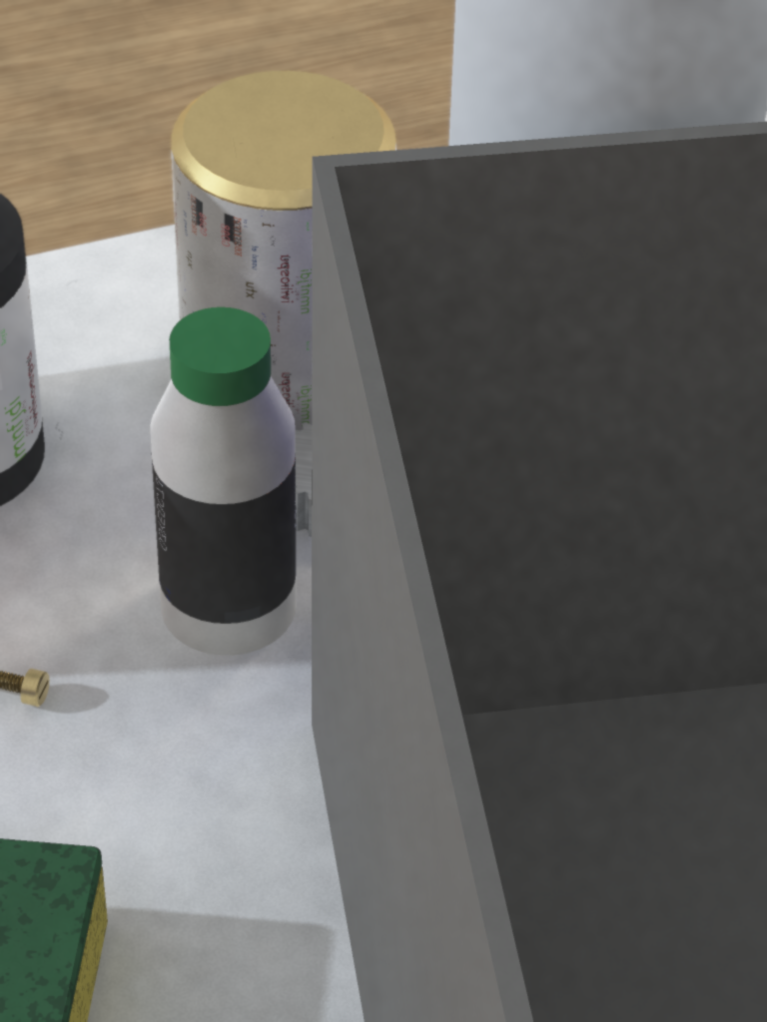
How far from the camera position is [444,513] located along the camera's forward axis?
73.3 cm

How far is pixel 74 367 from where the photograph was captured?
91.5 cm

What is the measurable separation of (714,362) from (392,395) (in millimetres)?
90

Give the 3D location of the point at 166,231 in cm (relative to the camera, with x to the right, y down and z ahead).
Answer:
(-8.3, -10.7, 97.1)

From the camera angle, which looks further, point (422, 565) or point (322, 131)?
point (322, 131)

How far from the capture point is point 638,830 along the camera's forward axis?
0.77 metres

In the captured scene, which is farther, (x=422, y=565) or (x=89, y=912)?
(x=89, y=912)

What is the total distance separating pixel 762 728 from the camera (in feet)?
2.61

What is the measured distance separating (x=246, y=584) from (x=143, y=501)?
3.34 inches

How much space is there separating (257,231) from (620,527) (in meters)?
0.16

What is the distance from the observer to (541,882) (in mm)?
752

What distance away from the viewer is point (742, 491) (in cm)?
74.6

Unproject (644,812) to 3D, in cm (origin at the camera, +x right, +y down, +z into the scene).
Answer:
(7.9, 9.1, 77.1)

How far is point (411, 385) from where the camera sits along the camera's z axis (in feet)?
2.29

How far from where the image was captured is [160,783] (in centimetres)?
77.9

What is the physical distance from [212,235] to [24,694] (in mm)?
161

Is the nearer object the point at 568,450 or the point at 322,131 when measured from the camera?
the point at 568,450
